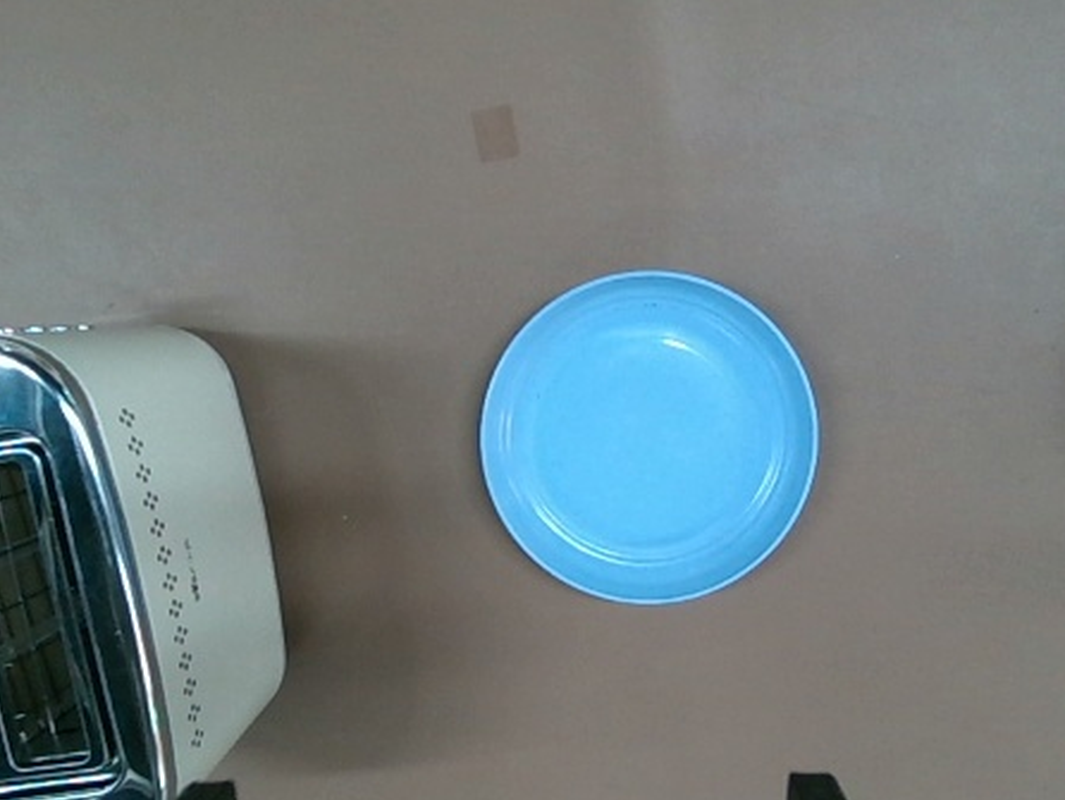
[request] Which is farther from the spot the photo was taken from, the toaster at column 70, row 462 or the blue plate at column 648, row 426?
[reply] blue plate
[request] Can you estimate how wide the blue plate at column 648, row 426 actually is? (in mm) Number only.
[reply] 199
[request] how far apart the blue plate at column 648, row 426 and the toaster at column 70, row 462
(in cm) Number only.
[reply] 30.8
